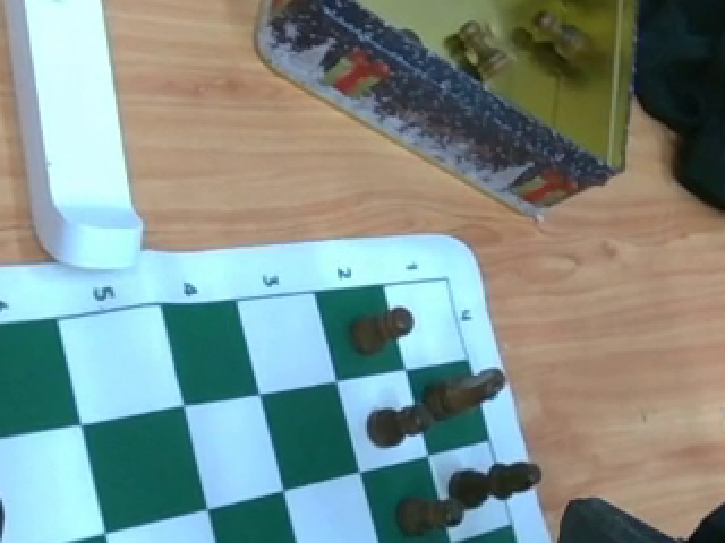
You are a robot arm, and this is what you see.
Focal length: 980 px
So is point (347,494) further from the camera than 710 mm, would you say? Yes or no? No.
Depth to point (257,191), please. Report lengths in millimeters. About 395 mm.
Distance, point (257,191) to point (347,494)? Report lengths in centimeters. Somewhere around 12.5 cm.
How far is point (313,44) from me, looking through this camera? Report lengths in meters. Roughly 0.402 m.
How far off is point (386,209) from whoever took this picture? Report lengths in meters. The depth is 0.435 m.
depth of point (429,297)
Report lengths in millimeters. I'd estimate 434 mm.
